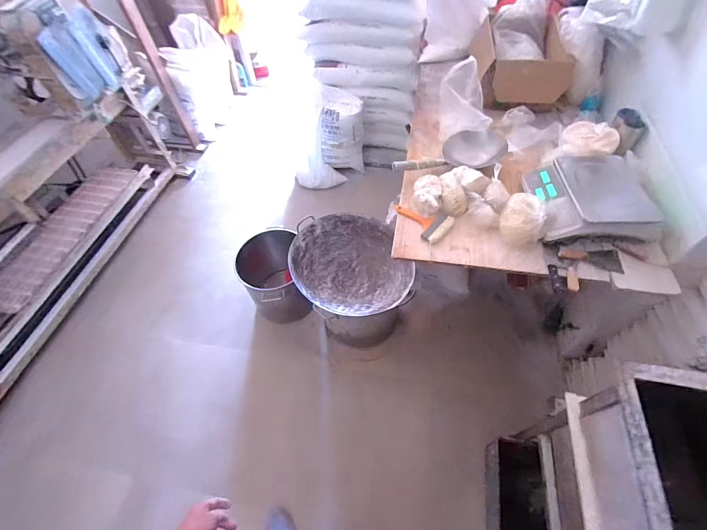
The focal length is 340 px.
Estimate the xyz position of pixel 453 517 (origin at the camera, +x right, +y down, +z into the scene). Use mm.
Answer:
(382, 959, 1287)

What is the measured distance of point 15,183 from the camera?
150.9 centimetres

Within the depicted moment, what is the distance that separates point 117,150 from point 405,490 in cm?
255.1

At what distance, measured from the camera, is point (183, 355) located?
6.017 feet

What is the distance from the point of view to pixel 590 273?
100.5 centimetres

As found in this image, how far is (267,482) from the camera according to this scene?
1.290m

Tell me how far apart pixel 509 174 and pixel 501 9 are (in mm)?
950

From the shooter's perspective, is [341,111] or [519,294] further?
[341,111]

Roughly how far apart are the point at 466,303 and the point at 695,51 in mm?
1184

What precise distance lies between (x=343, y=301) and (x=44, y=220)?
156.5cm

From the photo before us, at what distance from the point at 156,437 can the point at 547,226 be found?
196.8cm

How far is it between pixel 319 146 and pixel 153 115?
108.2cm

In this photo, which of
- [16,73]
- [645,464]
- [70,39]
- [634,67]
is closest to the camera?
[645,464]

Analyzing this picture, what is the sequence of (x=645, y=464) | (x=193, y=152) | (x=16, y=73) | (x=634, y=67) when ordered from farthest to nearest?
(x=193, y=152) → (x=16, y=73) → (x=634, y=67) → (x=645, y=464)

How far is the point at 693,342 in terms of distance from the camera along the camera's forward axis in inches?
39.25

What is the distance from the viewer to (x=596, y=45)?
1.369m

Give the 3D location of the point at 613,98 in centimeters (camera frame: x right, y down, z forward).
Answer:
(105.9, -67.7, 138.0)

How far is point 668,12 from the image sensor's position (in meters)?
1.063

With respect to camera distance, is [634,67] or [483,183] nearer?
[483,183]

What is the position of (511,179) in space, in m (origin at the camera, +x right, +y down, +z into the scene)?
(0.582, -0.315, 1.251)

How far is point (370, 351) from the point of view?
5.444 ft

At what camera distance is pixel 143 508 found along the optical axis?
61.07 inches

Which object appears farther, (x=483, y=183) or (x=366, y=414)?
(x=366, y=414)
